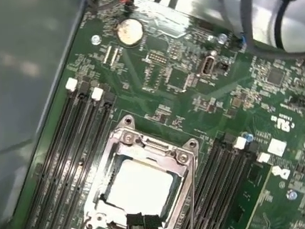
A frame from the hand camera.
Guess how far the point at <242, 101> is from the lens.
241 millimeters.
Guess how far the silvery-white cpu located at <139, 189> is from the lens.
228 millimeters.
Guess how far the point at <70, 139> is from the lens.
227 millimeters.
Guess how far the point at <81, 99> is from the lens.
218 millimeters.
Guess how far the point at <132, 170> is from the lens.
227 millimeters.
